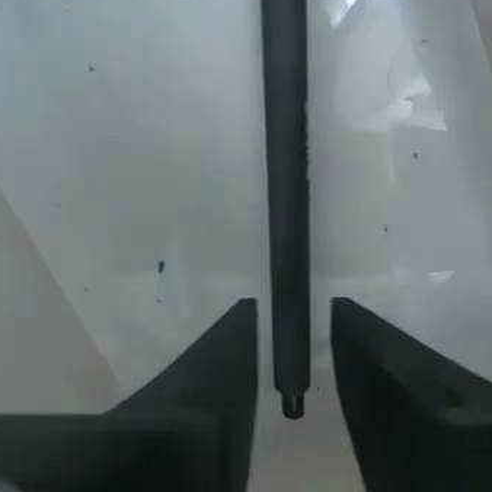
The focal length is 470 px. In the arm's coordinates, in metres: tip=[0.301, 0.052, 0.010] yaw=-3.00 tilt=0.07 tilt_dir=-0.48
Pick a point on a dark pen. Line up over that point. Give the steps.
Dark pen: pixel (283, 187)
Where the gripper would land: (293, 291)
Gap right in the image ≈ -0.003 m
Gap up in the image ≈ 0.028 m
Image right, in the arm's axes = (cos(yaw), sin(yaw)) = (cos(-3.00), sin(-3.00)) = (-0.990, -0.141)
Image up, in the arm's axes = (-sin(yaw), cos(yaw)) = (0.141, -0.990)
Move = gap right × image right + gap up × image up = -0.003 × (-0.990, -0.141) + 0.028 × (0.141, -0.990) = (0.007, -0.027) m
Target = tip + move = (0.301, 0.052) + (0.007, -0.027) = (0.308, 0.025) m
Distance to move = √(0.007² + (-0.027)²) = 0.028 m
Lined up already (within 0.02 m)? 0.028 ≥ 0.02, so no
